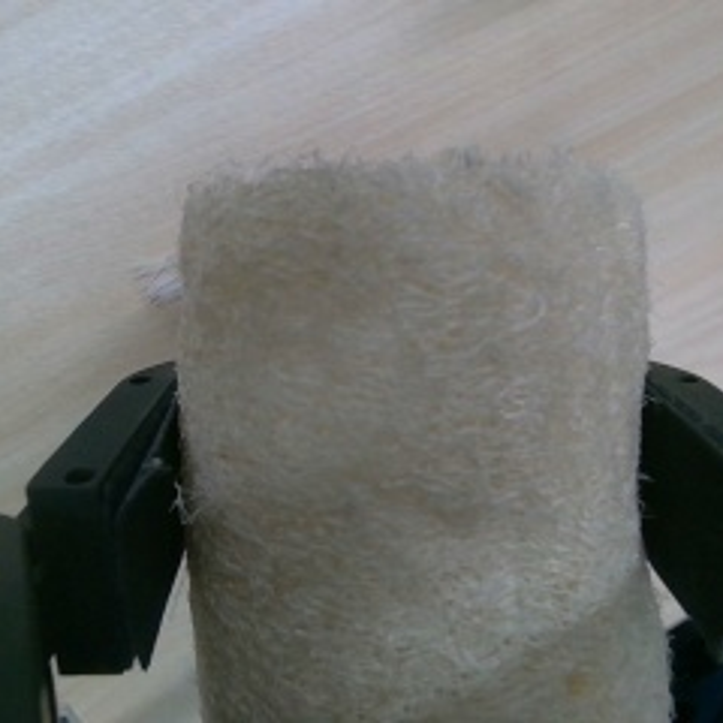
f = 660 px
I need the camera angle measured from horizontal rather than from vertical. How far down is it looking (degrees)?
roughly 69°
